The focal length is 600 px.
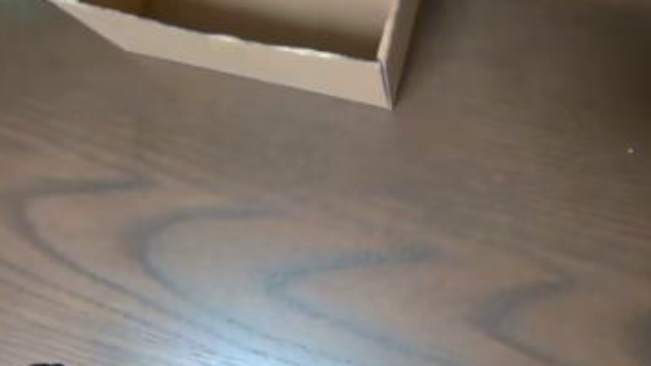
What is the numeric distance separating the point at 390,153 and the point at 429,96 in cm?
4.5

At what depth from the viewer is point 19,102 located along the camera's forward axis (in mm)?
435

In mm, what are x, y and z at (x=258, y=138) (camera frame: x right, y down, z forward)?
(-45, -29, 404)

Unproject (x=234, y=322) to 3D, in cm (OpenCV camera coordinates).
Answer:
(-5.9, 9.1, 39.2)

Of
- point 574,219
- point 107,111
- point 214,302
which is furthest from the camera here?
point 107,111

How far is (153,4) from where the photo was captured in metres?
0.43

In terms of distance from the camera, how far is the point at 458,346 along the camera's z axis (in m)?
0.37

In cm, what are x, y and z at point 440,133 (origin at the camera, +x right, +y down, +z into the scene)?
(7.5, -3.2, 38.6)

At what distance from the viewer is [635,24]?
0.37 m

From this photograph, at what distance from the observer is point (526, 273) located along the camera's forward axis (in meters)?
0.37

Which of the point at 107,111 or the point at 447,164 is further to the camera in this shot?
the point at 107,111

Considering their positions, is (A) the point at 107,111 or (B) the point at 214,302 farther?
(A) the point at 107,111

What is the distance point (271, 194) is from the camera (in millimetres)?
399

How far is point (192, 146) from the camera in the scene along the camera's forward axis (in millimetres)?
411

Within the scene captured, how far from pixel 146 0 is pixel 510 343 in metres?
0.34

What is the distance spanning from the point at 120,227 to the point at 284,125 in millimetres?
131

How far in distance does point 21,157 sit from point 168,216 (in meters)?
0.12

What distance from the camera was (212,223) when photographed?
402 millimetres

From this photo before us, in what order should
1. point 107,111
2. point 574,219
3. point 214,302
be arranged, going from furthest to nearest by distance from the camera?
point 107,111 → point 214,302 → point 574,219

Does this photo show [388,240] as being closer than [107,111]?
Yes

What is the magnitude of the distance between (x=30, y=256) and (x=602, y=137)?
15.38 inches

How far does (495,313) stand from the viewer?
367 mm

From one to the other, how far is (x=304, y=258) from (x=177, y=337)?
99 mm
